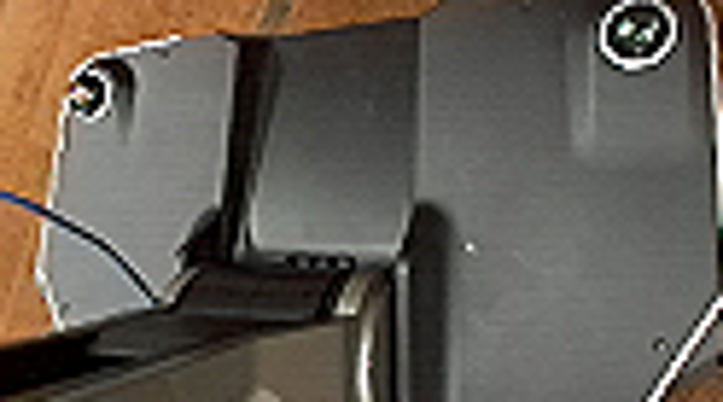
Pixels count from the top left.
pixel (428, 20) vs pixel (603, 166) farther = pixel (428, 20)
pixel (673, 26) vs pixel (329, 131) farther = pixel (329, 131)
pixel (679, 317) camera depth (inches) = 13.5
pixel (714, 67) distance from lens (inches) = 14.5
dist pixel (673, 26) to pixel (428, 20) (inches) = 7.6
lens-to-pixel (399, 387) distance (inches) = 14.9
